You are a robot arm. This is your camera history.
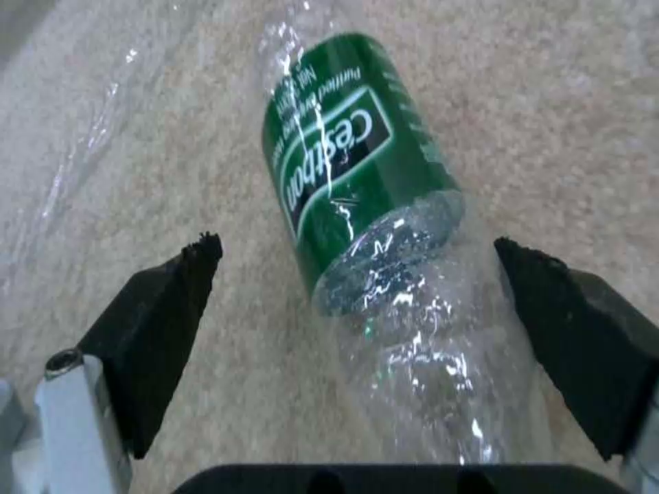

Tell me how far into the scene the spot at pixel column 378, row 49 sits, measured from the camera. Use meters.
0.109 m
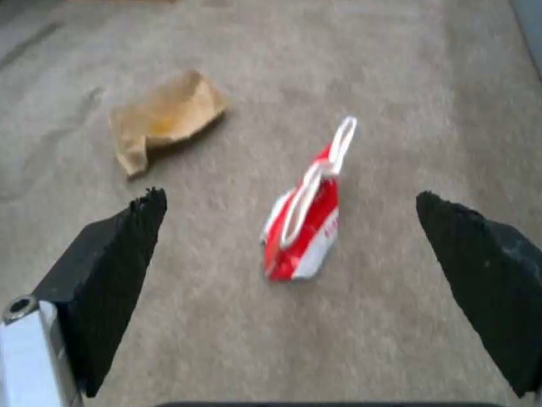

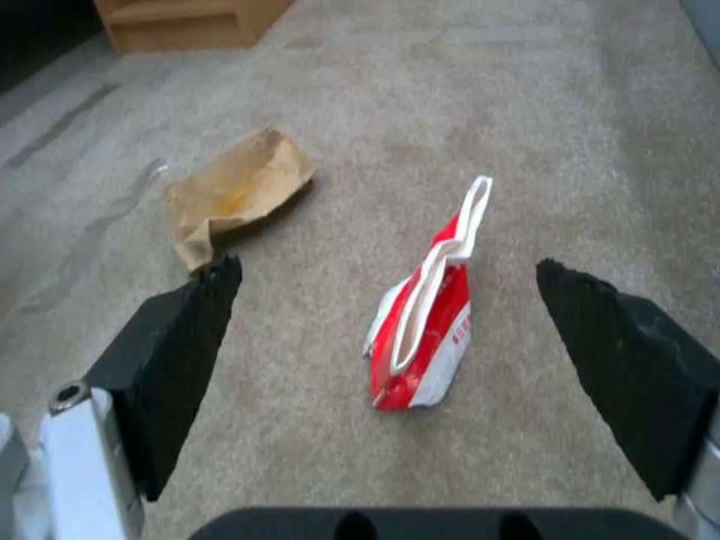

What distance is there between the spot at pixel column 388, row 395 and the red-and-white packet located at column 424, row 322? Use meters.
0.070 m
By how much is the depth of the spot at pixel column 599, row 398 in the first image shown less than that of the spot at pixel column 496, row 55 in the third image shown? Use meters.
0.530 m
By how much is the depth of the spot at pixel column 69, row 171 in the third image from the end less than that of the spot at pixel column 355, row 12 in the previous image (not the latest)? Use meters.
0.472 m
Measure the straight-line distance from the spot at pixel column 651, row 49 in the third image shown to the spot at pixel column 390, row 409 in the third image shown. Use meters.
0.582 m
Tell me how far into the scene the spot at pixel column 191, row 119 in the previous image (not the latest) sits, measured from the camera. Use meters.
0.462 m
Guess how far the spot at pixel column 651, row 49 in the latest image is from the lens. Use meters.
0.538 m
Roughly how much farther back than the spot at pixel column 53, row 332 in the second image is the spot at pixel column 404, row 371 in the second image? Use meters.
0.209 m
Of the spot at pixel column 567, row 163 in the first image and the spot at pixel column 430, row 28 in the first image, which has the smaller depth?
the spot at pixel column 567, row 163 in the first image
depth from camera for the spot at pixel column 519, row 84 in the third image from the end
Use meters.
0.148 m
